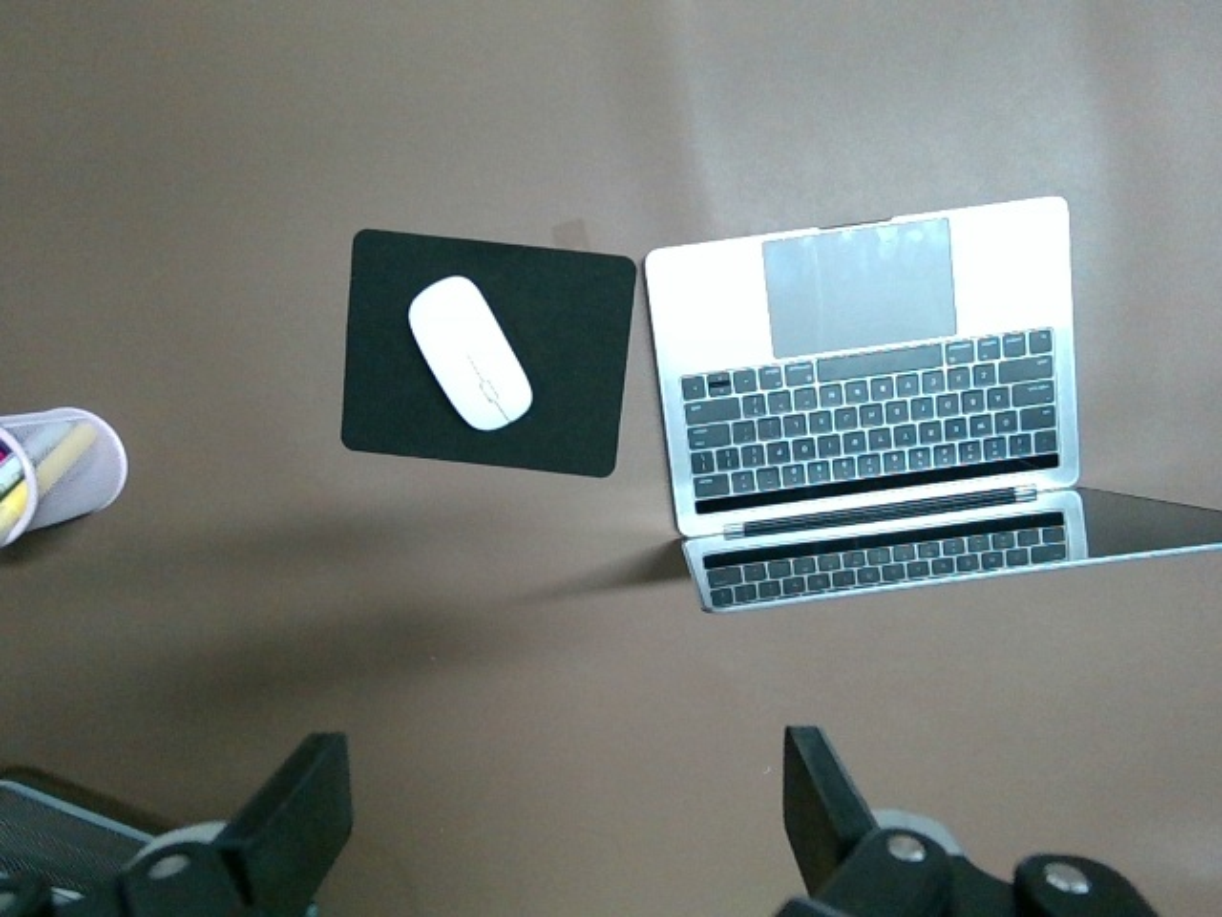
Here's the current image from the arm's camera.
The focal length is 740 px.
### Looking at the picture, what's the actual width of the trackpad located at (871, 285)?
3.2 inches

### How distant is the trackpad located at (871, 285) from the silver-grey laptop located at (867, 381)?
2.7 inches

### What would a ruler say the trackpad located at (871, 285) is, lengthwise?
5.2 inches

